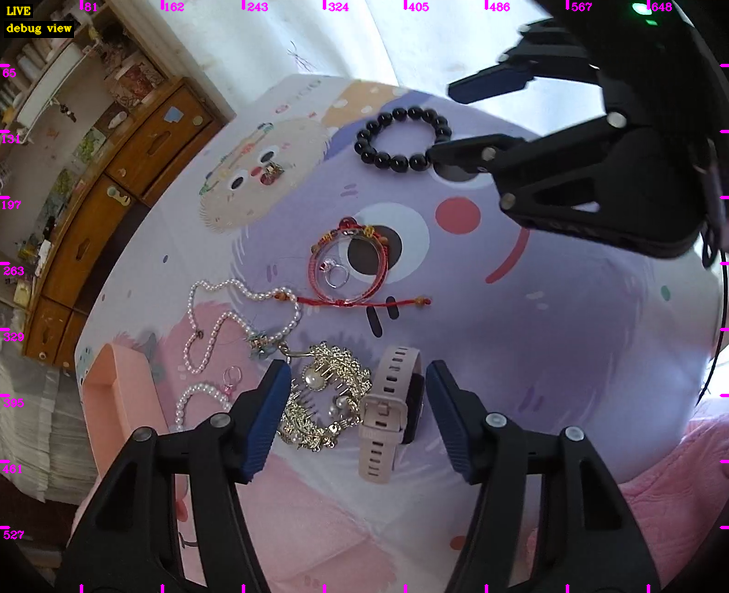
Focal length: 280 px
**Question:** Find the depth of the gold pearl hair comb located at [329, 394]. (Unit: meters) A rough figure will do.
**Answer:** 0.18 m

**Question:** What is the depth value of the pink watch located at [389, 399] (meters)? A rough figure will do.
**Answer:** 0.11 m

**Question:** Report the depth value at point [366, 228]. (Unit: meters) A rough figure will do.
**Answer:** 0.21 m

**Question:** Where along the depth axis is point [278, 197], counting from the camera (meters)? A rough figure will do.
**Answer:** 0.26 m

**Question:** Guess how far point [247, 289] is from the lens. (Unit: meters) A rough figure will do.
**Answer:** 0.23 m

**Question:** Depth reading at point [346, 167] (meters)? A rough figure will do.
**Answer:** 0.24 m

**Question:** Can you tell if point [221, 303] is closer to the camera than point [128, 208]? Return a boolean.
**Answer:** true

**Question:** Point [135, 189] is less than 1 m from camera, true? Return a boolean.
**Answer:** true

